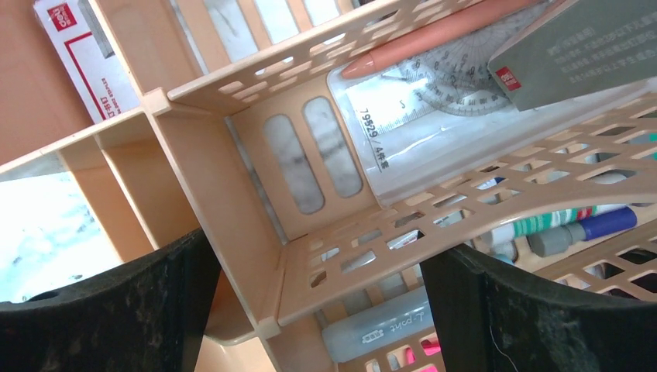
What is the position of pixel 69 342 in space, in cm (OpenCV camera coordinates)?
(-4.9, 2.9, 6.3)

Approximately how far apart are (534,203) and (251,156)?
0.14 m

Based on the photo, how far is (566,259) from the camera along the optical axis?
0.668 feet

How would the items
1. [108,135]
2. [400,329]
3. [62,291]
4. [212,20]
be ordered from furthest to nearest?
[400,329] → [212,20] → [108,135] → [62,291]

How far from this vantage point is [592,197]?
9.9 cm

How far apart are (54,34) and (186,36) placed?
6.7cm

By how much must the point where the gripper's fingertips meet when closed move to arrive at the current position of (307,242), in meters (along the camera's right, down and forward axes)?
(-0.007, 0.010, 0.032)

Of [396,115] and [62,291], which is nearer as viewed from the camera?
[62,291]

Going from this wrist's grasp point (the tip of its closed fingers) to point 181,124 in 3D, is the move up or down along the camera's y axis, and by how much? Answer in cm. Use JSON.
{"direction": "up", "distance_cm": 4.1}

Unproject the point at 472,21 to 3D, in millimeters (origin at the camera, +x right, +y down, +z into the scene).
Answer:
(72, -84, 168)

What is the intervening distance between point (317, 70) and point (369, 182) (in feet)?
0.22

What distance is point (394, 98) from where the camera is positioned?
0.602 feet

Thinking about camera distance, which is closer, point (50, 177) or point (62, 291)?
point (62, 291)

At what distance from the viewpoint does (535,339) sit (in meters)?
0.06

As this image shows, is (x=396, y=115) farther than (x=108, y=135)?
Yes

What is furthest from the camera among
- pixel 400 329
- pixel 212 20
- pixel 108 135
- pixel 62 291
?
pixel 400 329

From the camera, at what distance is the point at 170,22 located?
0.17 metres

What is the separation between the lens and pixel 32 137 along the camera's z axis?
0.17 meters

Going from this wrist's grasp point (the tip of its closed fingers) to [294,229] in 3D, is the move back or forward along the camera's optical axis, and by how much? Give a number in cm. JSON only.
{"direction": "forward", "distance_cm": 4.6}

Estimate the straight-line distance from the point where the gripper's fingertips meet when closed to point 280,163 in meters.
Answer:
0.06

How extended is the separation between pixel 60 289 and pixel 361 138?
145 millimetres

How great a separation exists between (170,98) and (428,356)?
18.3cm

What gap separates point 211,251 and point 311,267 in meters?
0.04

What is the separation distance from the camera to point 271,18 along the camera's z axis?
0.18 m

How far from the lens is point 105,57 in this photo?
0.17 m

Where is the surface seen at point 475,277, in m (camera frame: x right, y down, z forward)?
(0.038, 0.024, 0.088)

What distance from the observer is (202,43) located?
174 mm
